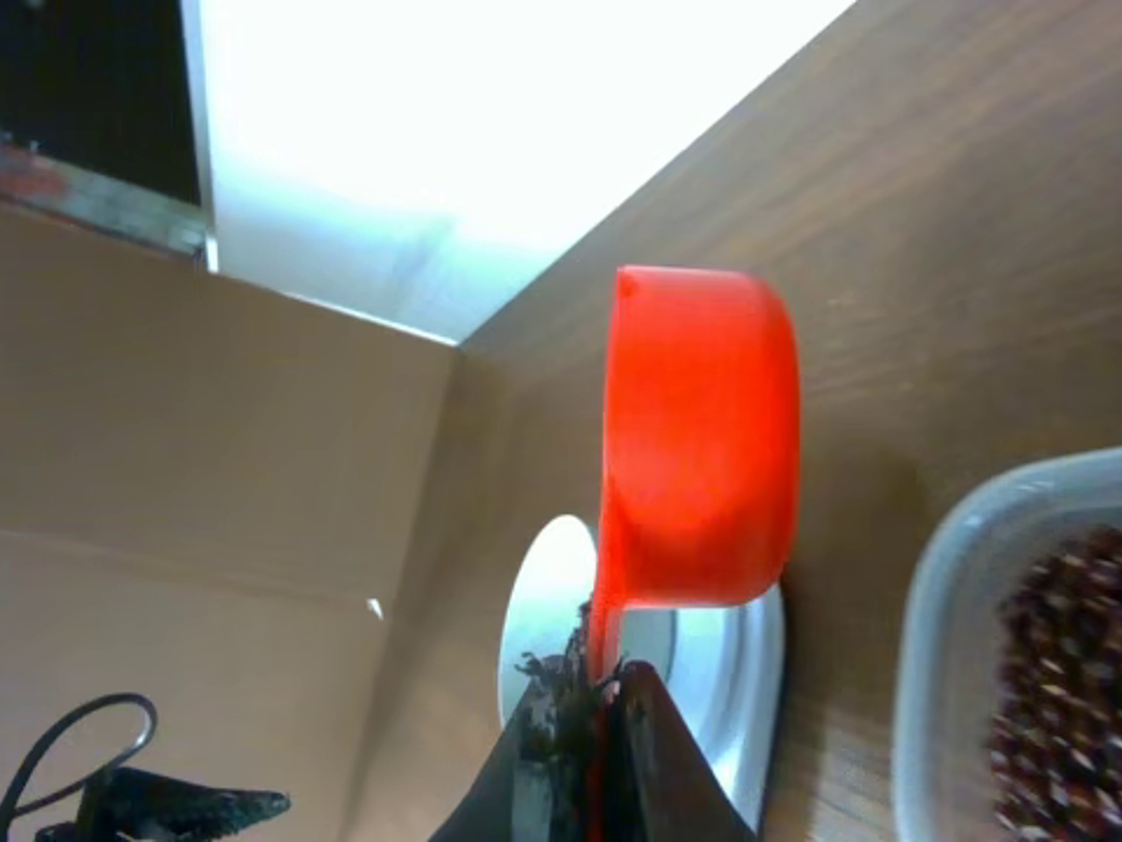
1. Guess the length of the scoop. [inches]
About 2 in.
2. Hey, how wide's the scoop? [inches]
About 1 in.
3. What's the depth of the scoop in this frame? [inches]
About 4 in.
